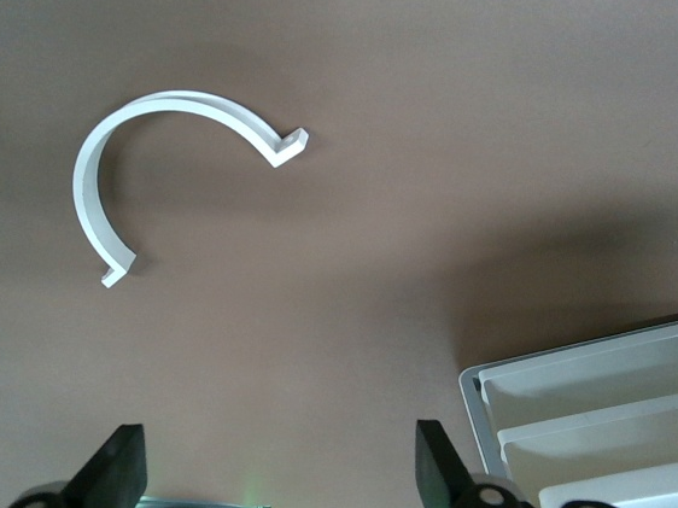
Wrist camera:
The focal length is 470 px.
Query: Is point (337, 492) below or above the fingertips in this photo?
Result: In the photo, point (337, 492) is below the fingertips.
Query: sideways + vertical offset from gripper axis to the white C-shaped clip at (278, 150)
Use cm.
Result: Move 1.3 cm to the left and 11.8 cm up.
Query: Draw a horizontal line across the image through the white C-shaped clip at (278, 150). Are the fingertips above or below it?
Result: The fingertips appear below the white C-shaped clip at (278, 150) in the image.
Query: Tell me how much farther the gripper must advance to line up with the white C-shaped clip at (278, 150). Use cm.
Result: 15.6 cm ahead.
